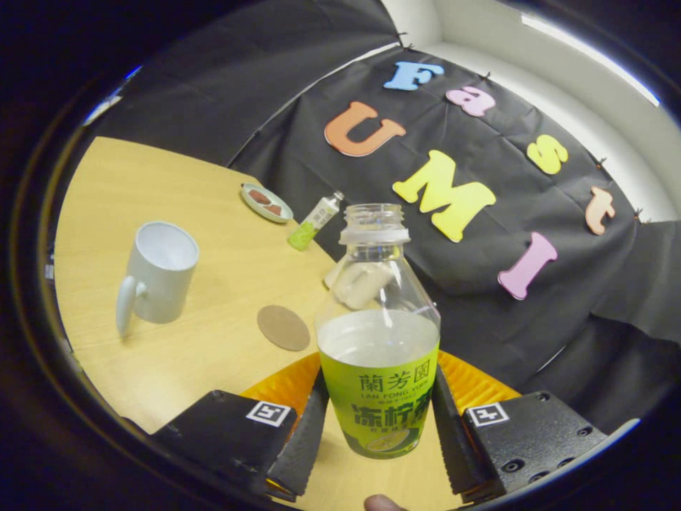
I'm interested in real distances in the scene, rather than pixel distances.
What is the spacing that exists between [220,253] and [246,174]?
0.744 m

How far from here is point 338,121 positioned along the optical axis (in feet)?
2.876

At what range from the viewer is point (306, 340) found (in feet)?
1.224

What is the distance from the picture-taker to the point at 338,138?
879mm

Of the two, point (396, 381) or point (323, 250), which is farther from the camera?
point (323, 250)

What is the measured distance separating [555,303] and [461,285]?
429 mm

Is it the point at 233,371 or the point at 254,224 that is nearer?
the point at 233,371

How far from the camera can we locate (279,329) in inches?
13.95

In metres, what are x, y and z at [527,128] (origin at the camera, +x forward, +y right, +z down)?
(0.638, 0.848, -0.737)

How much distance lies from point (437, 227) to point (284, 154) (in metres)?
0.753

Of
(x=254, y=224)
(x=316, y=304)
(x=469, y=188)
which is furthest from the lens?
(x=469, y=188)

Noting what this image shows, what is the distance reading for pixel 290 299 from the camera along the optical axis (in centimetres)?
45.2

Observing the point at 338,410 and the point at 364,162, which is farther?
the point at 364,162

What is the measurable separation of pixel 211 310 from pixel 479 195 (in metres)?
0.932

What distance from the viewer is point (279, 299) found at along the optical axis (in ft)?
1.409

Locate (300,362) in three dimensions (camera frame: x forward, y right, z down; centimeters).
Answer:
(12.2, -2.7, 7.3)

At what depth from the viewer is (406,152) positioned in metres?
0.827

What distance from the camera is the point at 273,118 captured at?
923mm

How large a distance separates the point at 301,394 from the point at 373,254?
85 mm

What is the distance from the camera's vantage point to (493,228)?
0.725 metres

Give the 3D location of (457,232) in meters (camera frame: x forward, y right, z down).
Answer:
(0.767, 0.432, -0.102)

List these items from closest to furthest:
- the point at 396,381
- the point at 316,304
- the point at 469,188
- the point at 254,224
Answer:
1. the point at 396,381
2. the point at 316,304
3. the point at 254,224
4. the point at 469,188

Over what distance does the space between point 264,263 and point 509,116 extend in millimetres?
1269
